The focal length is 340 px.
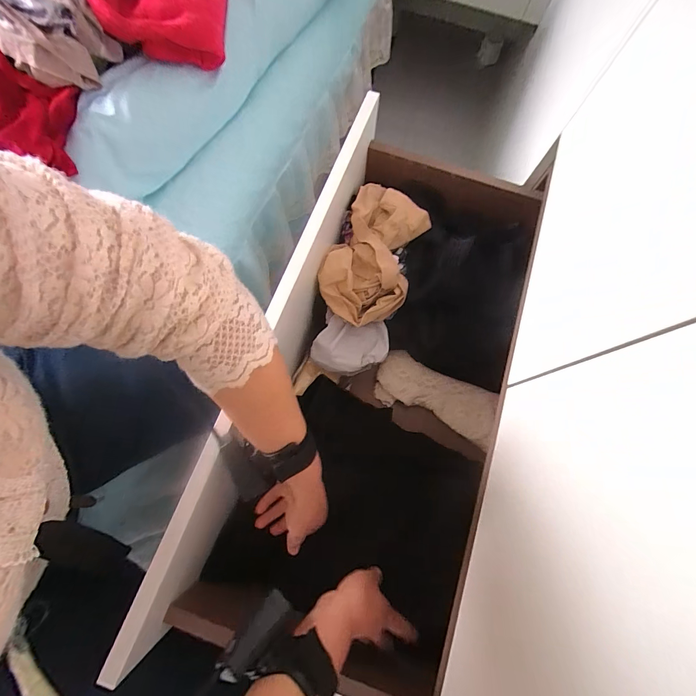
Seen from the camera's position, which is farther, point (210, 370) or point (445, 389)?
point (445, 389)

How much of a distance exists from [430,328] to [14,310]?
53.3 centimetres

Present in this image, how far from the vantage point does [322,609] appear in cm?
34.5

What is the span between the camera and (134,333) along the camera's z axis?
0.228m

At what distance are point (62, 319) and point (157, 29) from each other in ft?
1.778

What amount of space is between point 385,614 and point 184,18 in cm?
83.1

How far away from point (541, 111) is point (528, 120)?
0.056 metres

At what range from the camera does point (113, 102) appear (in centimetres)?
49.5

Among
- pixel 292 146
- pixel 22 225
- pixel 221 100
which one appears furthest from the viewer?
pixel 292 146

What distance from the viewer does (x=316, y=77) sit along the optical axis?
770mm

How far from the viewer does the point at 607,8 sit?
1039mm

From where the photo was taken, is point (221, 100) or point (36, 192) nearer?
point (36, 192)

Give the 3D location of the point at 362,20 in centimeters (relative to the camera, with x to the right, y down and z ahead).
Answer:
(3.3, -76.7, 80.5)

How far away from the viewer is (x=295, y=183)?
0.800 meters

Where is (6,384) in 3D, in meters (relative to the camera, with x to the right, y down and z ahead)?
(-0.211, 0.023, 0.212)

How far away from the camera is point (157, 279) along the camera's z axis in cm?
21.9

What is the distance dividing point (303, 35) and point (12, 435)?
868mm

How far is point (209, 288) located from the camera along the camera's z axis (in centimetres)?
24.4

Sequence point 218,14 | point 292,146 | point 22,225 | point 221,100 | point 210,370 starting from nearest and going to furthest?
1. point 22,225
2. point 210,370
3. point 218,14
4. point 221,100
5. point 292,146

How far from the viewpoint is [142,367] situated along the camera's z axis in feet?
1.510

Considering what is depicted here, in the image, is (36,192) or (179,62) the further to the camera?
(179,62)

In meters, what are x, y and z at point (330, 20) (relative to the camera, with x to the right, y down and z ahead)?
(-0.039, -0.719, 0.755)

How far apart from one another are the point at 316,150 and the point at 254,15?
25.7 centimetres
